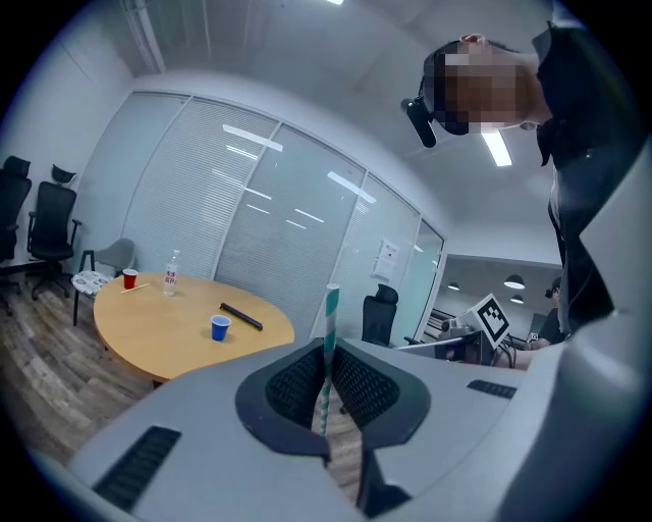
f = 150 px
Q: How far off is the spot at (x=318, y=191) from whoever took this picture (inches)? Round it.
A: Its depth is about 57 inches.
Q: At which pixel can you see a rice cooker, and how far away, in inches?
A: I'd need a view that shows the rice cooker, and this one doesn't.
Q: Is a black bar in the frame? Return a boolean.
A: true
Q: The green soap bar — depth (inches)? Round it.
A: I don't see a green soap bar.
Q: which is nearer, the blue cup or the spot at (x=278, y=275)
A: the blue cup
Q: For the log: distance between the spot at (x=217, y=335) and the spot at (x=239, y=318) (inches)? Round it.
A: ~10 inches
